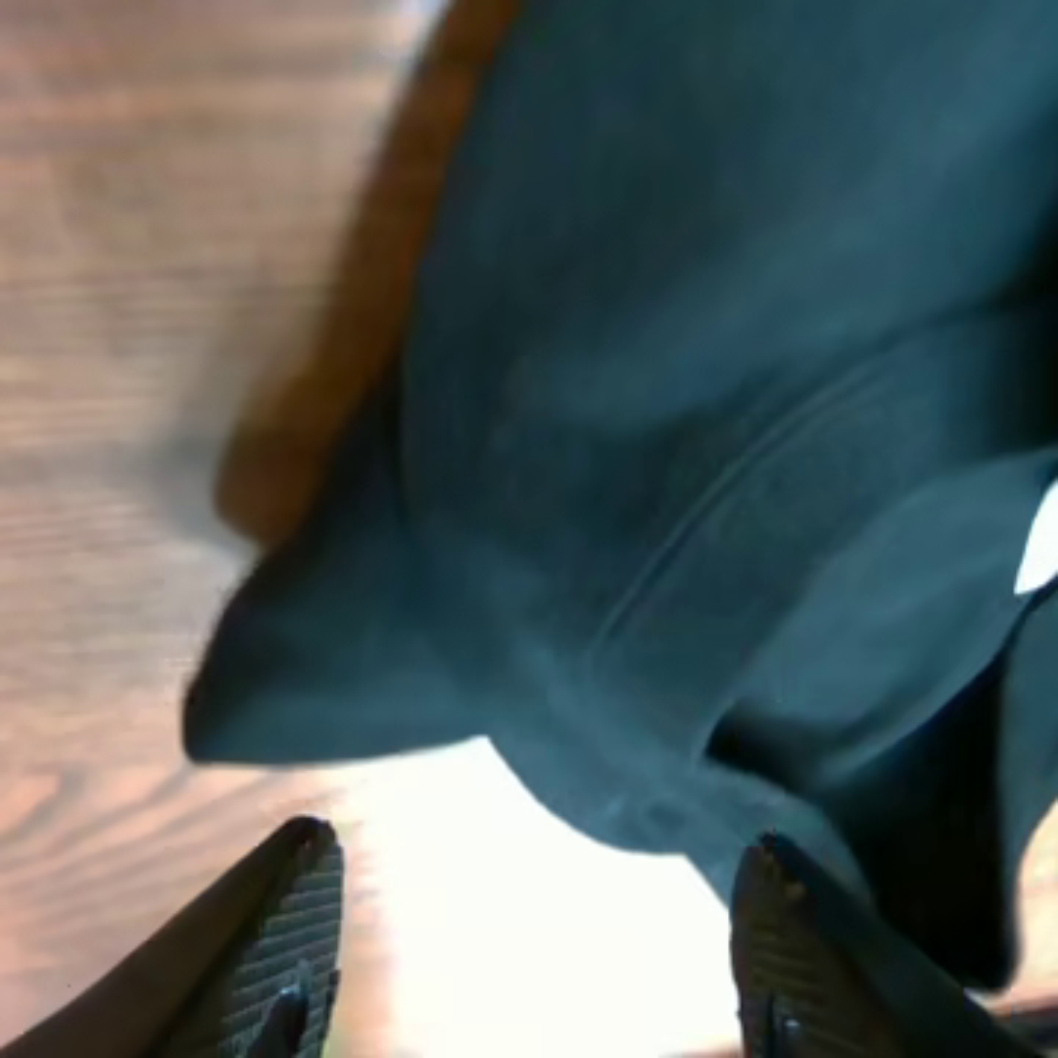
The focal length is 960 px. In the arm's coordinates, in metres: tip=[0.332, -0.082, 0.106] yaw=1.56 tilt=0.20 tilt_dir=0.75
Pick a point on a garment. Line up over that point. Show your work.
Garment: at (883, 263)
Going straight down, the gripper lands at: (482, 516)
Error right in the image ~ 0.059 m
Error up in the image ~ 0.037 m
Image right, in the arm's axes = (cos(yaw), sin(yaw)) = (cos(1.56), sin(1.56)) = (0.011, 1.000)
Image up, in the arm's axes = (-sin(yaw), cos(yaw)) = (-1.000, 0.011)
Move = error right * image right + error up * image up = 0.059 * (0.011, 1.000) + 0.037 * (-1.000, 0.011) = (-0.036, 0.059) m
Target = tip + move = (0.332, -0.082) + (-0.036, 0.059) = (0.296, -0.023) m
Distance to move = sqrt((-0.036)**2 + 0.059**2) = 0.069 m
Already lined up (within 0.02 m)? 0.069 >= 0.02, so no
